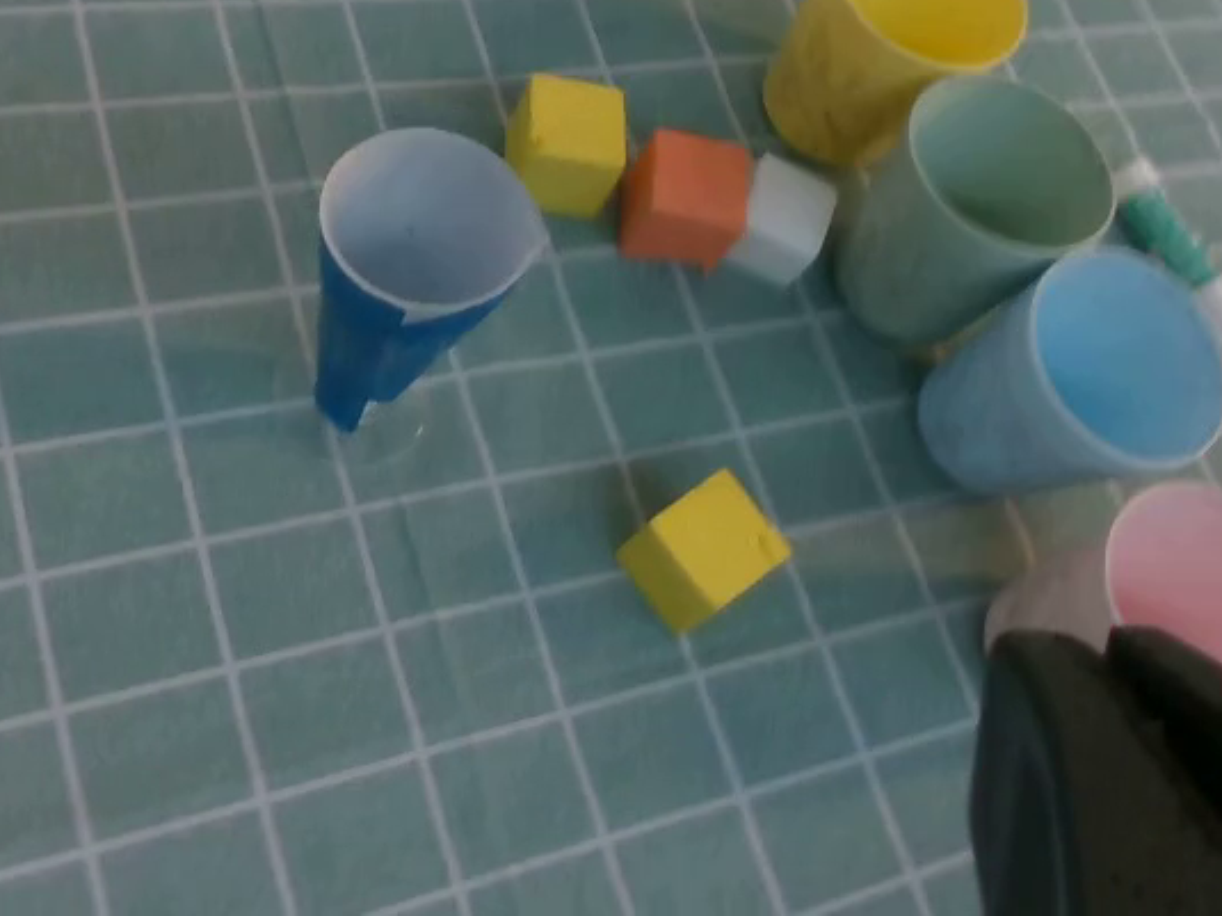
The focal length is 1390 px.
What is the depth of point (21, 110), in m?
0.475
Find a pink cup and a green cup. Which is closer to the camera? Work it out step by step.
Pink cup: at (1188, 563), depth ≈ 46.5 cm
Green cup: at (990, 186), depth ≈ 52.0 cm
Compare the depths: 46.5 < 52.0
Closer to the camera: pink cup
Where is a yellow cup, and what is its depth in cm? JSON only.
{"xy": [919, 1], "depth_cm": 53.9}
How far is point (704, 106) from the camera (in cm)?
56.4
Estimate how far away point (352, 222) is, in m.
0.359
